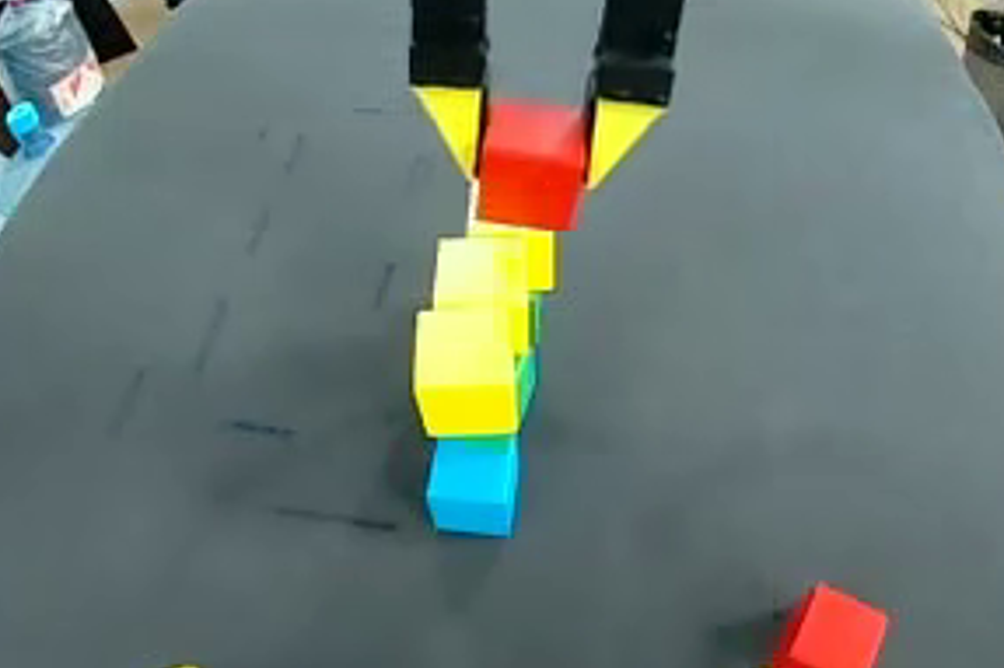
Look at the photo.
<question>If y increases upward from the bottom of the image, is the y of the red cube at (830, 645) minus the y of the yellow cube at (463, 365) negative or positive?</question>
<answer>negative</answer>
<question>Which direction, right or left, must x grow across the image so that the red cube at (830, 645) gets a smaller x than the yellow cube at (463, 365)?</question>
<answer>left</answer>
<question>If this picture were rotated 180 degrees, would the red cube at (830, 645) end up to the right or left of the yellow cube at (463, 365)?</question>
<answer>left</answer>
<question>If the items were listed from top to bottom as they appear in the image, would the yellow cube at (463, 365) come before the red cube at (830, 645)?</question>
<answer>yes</answer>
